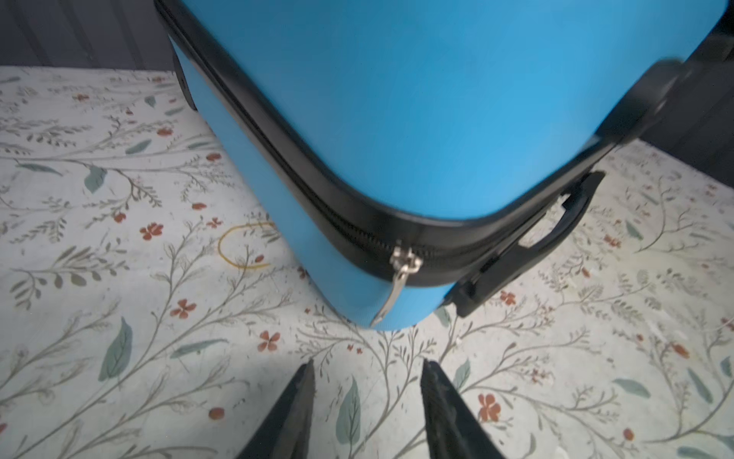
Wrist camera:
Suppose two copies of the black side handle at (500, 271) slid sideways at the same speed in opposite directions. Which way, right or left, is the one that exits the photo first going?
Right
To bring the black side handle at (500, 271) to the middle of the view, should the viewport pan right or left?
Right
